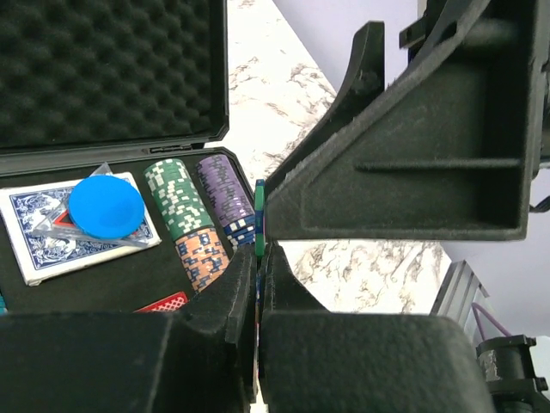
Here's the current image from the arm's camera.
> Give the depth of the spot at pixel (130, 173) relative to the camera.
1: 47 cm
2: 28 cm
2
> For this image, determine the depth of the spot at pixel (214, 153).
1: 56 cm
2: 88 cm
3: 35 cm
3
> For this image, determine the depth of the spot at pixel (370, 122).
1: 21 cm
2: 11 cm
2
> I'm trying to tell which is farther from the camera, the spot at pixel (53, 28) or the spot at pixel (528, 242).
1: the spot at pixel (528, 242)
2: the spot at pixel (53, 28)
1
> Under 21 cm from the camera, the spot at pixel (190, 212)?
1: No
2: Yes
1
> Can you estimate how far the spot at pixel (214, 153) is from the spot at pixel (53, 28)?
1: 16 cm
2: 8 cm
1
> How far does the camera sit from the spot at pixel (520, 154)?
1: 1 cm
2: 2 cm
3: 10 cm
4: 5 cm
3
